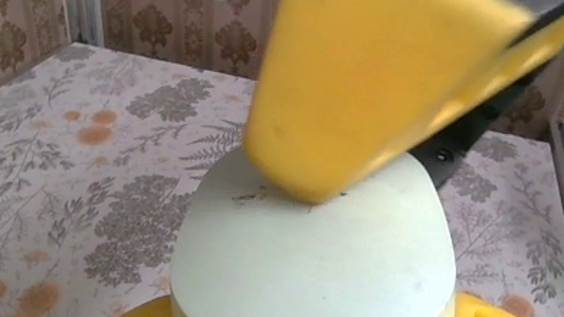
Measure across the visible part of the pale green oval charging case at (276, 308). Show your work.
Actual span ≈ 3.6 cm
Edge pixels: (173, 305), (453, 315)
Apparent span = √((453 − 173)² + (315 − 305)²) = 280 px
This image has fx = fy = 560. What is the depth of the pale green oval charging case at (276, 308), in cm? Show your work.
Depth = focal length × actual span ÷ apparent span = 560 × 3.6 ÷ 280 = 7.2 cm
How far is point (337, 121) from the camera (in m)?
0.076
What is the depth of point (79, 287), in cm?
46.1
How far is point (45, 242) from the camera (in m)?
0.501
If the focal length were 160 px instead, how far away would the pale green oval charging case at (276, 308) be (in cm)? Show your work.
Depth = focal length × actual span ÷ apparent span = 160 × 3.6 ÷ 280 = 2.1 cm
